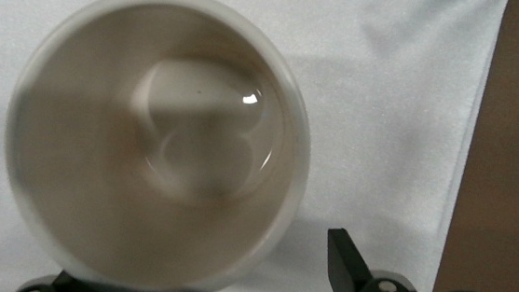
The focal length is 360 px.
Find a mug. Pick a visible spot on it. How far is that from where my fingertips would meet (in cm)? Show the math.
Where the fingertips would meet: pixel (222, 235), depth ≈ 16.4 cm
Mug: pixel (156, 145), depth ≈ 18.6 cm
Ahead = object depth - fingertip depth = 18.6 - 16.4 = 2.2 cm
Right of the fingertips ≈ -3.6 cm
Down from the fingertips ≈ -3.9 cm
Total distance = √(ahead² + right² + down²) = √(2.2² + (-3.6)² + (-3.9)²) = 5.7 cm
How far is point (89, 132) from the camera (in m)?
0.145
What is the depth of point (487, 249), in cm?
18.2
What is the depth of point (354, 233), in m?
0.181
